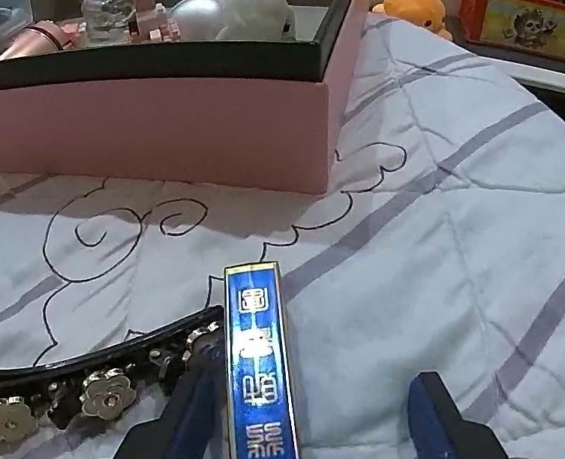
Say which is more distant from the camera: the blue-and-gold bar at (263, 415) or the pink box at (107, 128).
the pink box

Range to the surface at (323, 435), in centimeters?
11 centimeters

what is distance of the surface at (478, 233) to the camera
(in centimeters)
15 centimeters

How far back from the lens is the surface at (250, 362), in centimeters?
11 centimeters

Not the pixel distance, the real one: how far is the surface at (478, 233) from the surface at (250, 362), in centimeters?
9 centimeters

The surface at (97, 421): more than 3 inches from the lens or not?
yep

